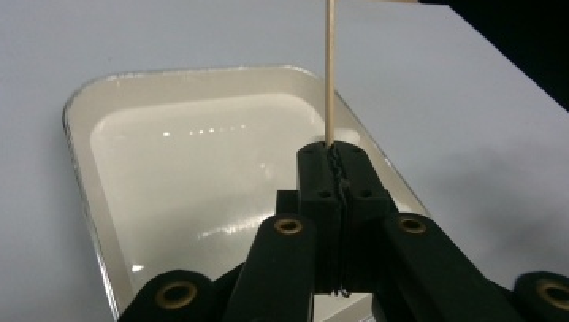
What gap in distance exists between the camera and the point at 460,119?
0.292 m

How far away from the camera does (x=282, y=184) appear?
18.5 cm

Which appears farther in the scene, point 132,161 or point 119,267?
point 132,161

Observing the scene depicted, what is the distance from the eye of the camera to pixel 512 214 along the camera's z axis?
0.770ft

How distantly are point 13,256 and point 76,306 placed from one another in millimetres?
30

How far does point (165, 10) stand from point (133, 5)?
0.021m

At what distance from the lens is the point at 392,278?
0.217ft

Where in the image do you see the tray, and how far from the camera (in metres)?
[80,129], 0.157 metres

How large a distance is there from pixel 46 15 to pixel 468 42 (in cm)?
42.2

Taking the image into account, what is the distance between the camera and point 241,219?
0.540ft

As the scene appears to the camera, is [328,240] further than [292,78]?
No

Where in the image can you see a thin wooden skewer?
(328, 57)

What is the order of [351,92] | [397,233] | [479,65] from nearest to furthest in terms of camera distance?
[397,233], [351,92], [479,65]

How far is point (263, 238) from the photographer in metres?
0.068

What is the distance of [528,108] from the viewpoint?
1.152ft

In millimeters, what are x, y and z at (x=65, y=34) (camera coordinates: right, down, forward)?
(-128, -74, 204)

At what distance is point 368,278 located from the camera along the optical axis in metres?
0.078

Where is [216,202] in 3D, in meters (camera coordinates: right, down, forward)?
(-0.032, 0.020, 0.166)

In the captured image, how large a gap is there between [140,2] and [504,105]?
342 millimetres
